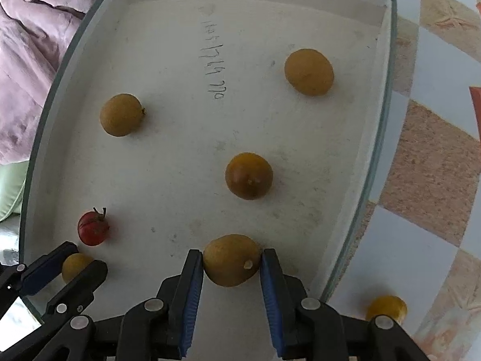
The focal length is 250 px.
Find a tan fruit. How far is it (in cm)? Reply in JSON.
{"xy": [232, 259], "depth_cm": 11.2}
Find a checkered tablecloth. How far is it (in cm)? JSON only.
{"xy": [439, 160], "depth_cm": 10.3}
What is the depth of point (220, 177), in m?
0.134
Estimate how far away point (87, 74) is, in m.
0.162
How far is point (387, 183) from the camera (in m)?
0.114
